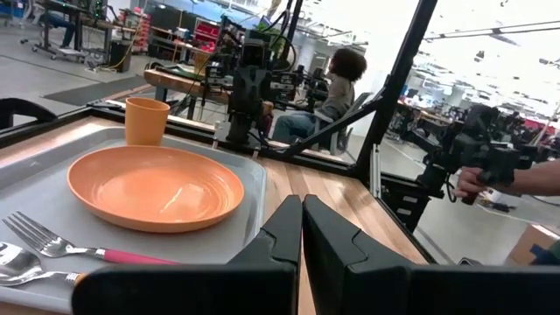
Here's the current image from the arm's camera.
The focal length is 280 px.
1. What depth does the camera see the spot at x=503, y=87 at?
Approx. 4028 millimetres
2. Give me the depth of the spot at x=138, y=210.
Approx. 389 millimetres
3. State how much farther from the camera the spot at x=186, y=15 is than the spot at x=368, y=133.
Approx. 3979 millimetres
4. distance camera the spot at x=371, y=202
Approx. 664 millimetres
